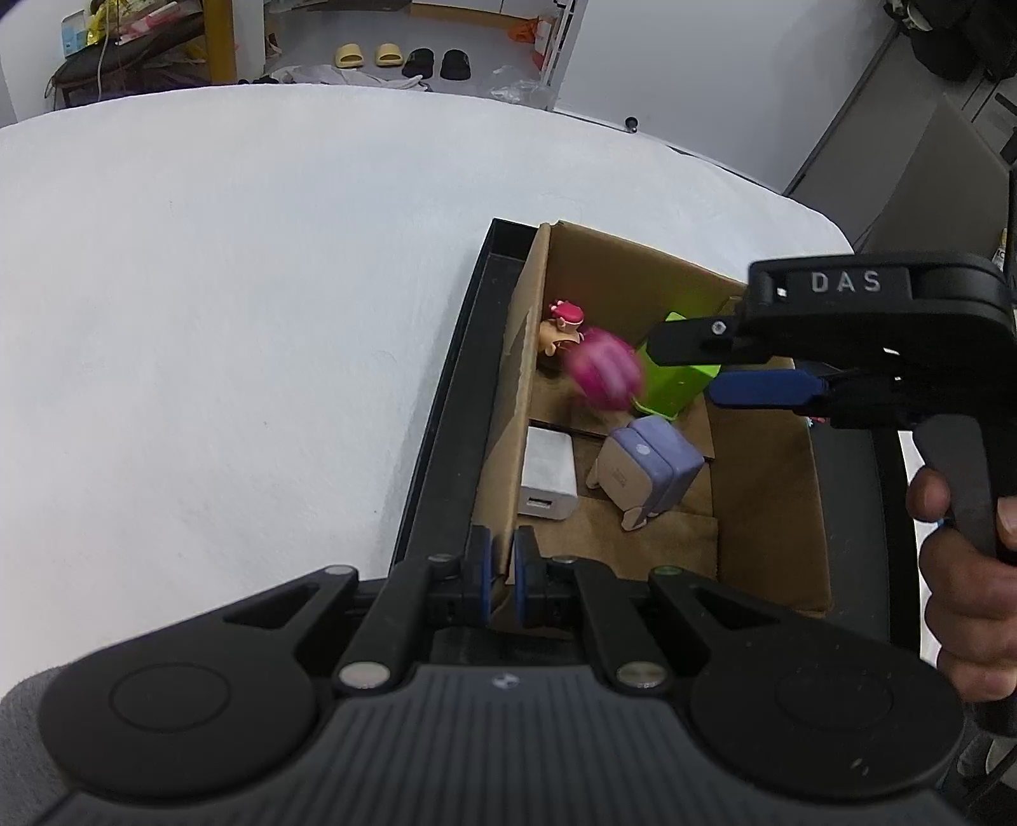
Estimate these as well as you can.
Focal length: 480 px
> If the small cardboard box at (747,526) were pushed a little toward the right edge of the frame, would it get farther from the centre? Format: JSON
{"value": "yes"}
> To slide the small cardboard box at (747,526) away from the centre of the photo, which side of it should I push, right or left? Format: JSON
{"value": "left"}
